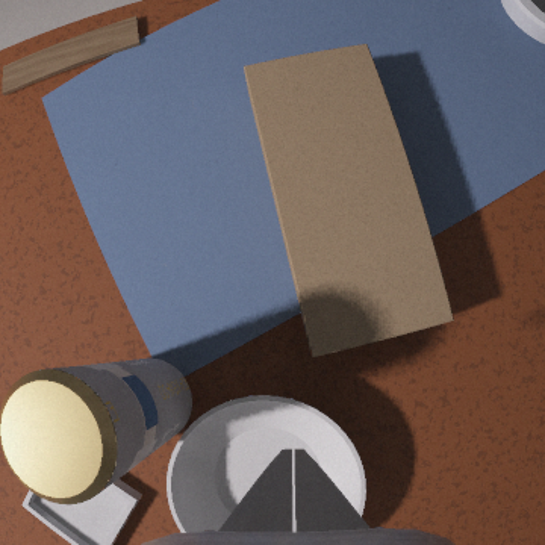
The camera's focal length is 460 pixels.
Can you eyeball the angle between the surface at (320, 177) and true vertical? 90°
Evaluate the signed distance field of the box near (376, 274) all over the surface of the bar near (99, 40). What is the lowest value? 0.101 m
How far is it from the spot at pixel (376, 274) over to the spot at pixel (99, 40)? 0.278 m
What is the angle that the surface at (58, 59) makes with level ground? 1°
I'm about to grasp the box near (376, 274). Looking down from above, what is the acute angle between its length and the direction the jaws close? 78°
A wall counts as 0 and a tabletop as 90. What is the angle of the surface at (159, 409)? 0°
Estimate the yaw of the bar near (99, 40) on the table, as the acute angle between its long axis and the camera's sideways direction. 14°
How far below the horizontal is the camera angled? 81°
